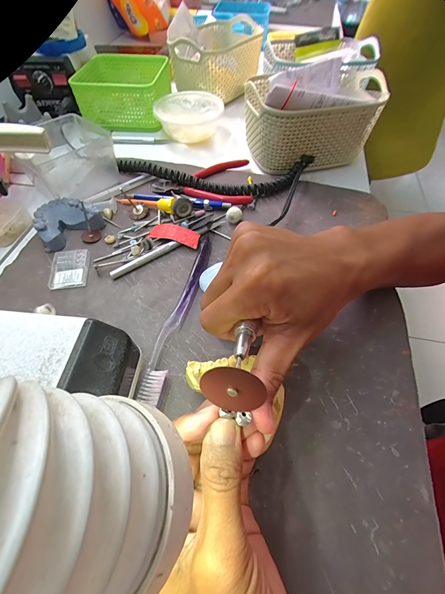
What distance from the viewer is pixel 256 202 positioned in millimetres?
356

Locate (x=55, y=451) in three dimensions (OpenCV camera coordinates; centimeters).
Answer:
(-3.8, 3.5, 6.4)

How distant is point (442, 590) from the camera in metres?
0.161

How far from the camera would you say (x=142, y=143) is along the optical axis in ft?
1.449

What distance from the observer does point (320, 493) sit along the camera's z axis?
0.611 feet

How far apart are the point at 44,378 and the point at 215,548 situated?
12.1 centimetres

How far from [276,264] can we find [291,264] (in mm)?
11

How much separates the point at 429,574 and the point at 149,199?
0.399 m

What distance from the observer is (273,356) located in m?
0.165

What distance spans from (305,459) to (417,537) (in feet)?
0.244

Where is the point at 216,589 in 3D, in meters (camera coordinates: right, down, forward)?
(-0.002, 0.111, 0.108)

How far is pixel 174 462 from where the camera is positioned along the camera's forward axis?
0.089 m

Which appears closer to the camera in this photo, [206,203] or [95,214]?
[95,214]

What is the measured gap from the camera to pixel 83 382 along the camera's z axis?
16.5 cm

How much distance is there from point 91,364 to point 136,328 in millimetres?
85

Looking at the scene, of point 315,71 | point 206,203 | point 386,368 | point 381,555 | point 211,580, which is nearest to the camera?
point 211,580

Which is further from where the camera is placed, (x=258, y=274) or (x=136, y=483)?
(x=258, y=274)

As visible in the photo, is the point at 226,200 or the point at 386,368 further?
the point at 226,200

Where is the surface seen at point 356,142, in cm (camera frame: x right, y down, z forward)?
(18.0, -20.7, 37.8)

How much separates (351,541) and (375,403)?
90 millimetres

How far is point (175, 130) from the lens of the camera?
16.39 inches

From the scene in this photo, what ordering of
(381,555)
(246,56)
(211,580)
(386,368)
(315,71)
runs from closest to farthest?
1. (211,580)
2. (381,555)
3. (386,368)
4. (315,71)
5. (246,56)

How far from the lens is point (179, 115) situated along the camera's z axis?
0.410m
